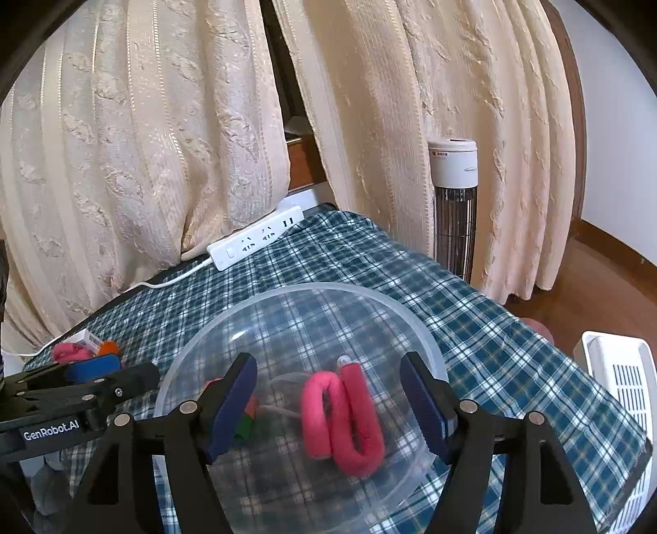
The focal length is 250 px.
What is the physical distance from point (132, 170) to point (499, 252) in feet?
3.369

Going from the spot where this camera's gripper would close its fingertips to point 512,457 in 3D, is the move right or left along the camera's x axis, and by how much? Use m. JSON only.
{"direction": "right", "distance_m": 0.060}

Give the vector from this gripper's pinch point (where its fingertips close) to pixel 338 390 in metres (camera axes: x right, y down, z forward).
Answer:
(0.004, 0.032, 0.031)

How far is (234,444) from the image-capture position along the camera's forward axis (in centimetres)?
15.9

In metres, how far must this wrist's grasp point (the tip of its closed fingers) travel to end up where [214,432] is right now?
0.075

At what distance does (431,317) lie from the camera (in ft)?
0.720

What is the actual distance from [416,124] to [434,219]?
0.203 m

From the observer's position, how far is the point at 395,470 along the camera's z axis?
0.410ft

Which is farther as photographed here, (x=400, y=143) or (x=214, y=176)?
(x=214, y=176)

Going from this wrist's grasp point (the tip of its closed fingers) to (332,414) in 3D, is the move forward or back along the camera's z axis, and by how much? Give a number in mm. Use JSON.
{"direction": "forward", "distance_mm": 22}

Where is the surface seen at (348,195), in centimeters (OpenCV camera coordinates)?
(3.9, -20.1, 52.1)

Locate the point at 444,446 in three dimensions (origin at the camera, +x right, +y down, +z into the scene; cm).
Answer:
(3.6, 4.9, 6.2)

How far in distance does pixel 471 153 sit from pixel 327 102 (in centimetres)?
31.0

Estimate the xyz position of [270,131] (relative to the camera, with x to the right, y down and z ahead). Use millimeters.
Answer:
(-96, -252, 342)

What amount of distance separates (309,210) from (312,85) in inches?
11.04

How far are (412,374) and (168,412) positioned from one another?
0.635 ft

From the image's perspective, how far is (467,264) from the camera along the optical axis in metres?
0.612

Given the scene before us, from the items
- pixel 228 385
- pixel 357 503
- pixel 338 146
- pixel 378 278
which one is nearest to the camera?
pixel 228 385

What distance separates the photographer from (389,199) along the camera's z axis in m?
0.485

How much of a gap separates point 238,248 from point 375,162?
12.27 inches

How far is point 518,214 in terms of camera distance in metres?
0.743

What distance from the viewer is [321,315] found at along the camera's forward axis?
258mm

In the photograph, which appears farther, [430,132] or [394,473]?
[430,132]

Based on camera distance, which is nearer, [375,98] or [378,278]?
[378,278]

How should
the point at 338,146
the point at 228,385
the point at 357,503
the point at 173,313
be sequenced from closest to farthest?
the point at 228,385
the point at 357,503
the point at 173,313
the point at 338,146

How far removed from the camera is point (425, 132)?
365 mm

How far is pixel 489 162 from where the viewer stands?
54.7 centimetres
